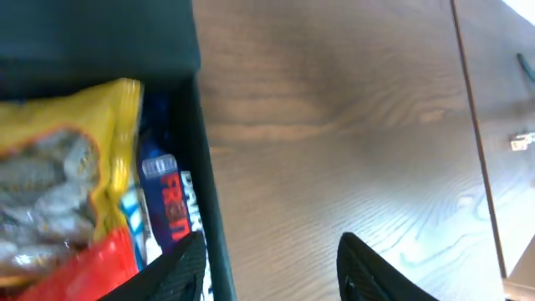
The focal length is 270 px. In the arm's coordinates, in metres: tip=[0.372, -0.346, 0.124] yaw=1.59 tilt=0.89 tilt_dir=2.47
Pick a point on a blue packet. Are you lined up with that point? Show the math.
Blue packet: at (167, 208)
Going straight down, the gripper lands at: (156, 222)
Offset right in the picture: about -0.016 m (as if seen from straight overhead; perspective puts the point's pixel right of the landing spot)
Offset up in the picture: about 0.012 m
Picture right, in the arm's axes = (cos(yaw), sin(yaw)) = (cos(1.59), sin(1.59)) = (-0.019, 1.000)
Picture up, in the arm's axes = (-sin(yaw), cos(yaw)) = (-1.000, -0.019)
Move = offset right * picture right + offset up * picture up = -0.016 * (-0.019, 1.000) + 0.012 * (-1.000, -0.019) = (-0.012, -0.016) m
Target = tip + move = (0.372, -0.346) + (-0.012, -0.016) = (0.360, -0.362) m
Length of the move = sqrt((-0.012)^2 + (-0.016)^2) = 0.02000 m
Lined up (within 0.02 m)? 0.02000 >= 0.02, so no
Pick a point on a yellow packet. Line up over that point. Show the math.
Yellow packet: at (99, 133)
Going straight down, the gripper lands at: (156, 222)
Offset right in the picture: about -0.048 m
Offset up in the picture: about 0.046 m
Picture right, in the arm's axes = (cos(yaw), sin(yaw)) = (cos(1.59), sin(1.59)) = (-0.019, 1.000)
Picture up, in the arm's axes = (-sin(yaw), cos(yaw)) = (-1.000, -0.019)
Move = offset right * picture right + offset up * picture up = -0.048 * (-0.019, 1.000) + 0.046 * (-1.000, -0.019) = (-0.045, -0.049) m
Target = tip + move = (0.372, -0.346) + (-0.045, -0.049) = (0.327, -0.395) m
Length of the move = sqrt((-0.045)^2 + (-0.049)^2) = 0.067 m
Lined up before moving (within 0.02 m)? 0.067 >= 0.02, so no
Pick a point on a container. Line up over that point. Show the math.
Container: at (202, 167)
Going straight down, the gripper lands at: (156, 222)
Offset right in the picture: about 0.002 m
Offset up in the picture: about 0.034 m
Picture right, in the arm's axes = (cos(yaw), sin(yaw)) = (cos(1.59), sin(1.59)) = (-0.019, 1.000)
Picture up, in the arm's axes = (-sin(yaw), cos(yaw)) = (-1.000, -0.019)
Move = offset right * picture right + offset up * picture up = 0.002 * (-0.019, 1.000) + 0.034 * (-1.000, -0.019) = (-0.034, 0.001) m
Target = tip + move = (0.372, -0.346) + (-0.034, 0.001) = (0.338, -0.345) m
Length of the move = sqrt((-0.034)^2 + 0.001^2) = 0.034 m
Lined up before moving (within 0.02 m)? 0.034 >= 0.02, so no
